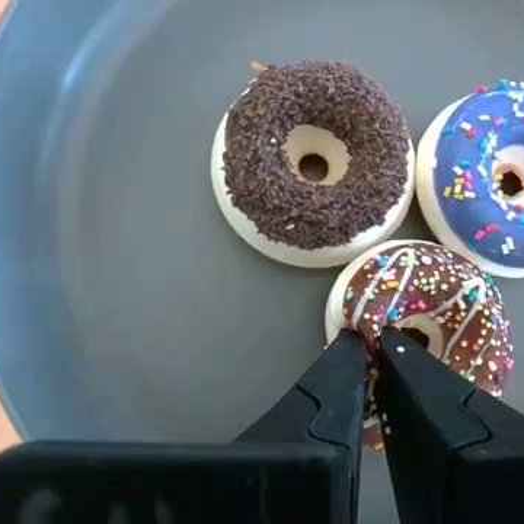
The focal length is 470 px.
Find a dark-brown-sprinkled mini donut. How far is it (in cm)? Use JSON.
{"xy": [313, 159], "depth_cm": 11.8}
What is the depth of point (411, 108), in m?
0.13
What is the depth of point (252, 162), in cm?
10.6
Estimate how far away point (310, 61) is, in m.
0.11
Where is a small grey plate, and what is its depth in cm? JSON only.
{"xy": [149, 328], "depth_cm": 10.9}
